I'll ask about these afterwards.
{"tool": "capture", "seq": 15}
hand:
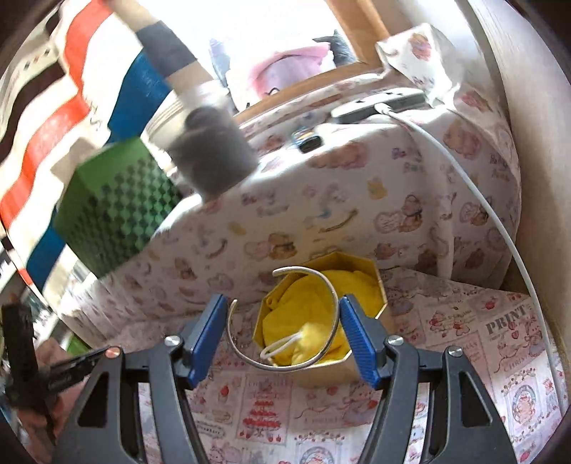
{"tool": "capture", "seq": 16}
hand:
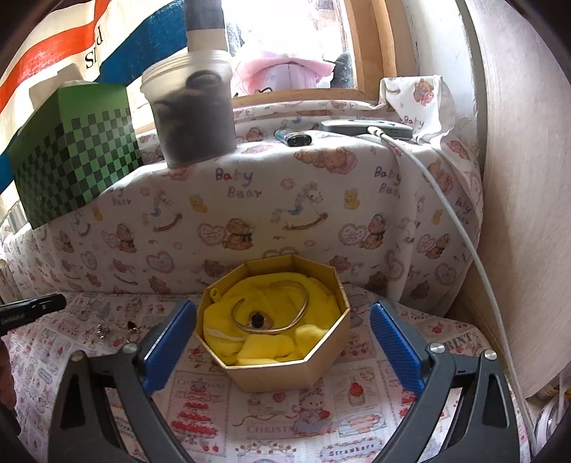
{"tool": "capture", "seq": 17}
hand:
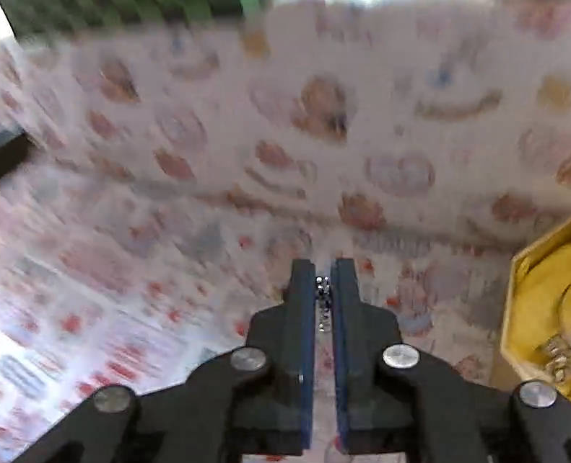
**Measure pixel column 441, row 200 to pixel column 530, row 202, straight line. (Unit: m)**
0.048

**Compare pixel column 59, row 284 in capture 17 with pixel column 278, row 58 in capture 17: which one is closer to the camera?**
pixel column 278, row 58 in capture 17

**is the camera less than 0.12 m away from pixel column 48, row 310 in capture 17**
no

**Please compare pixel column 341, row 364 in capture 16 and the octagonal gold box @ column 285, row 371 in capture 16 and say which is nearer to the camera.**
octagonal gold box @ column 285, row 371 in capture 16

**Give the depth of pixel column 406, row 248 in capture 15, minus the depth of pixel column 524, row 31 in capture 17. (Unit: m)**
0.067

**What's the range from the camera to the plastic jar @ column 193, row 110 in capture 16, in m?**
0.155

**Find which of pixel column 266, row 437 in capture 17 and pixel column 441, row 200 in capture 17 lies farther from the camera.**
pixel column 441, row 200 in capture 17

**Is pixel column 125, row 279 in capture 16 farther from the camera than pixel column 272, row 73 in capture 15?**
no

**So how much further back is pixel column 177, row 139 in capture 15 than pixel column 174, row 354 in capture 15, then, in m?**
0.107

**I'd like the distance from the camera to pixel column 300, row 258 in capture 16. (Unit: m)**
0.209

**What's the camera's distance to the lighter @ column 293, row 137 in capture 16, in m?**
0.174

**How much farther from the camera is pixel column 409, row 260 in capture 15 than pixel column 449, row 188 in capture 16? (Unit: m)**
0.041

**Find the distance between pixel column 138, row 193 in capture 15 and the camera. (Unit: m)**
0.235

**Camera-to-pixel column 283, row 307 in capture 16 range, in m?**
0.191

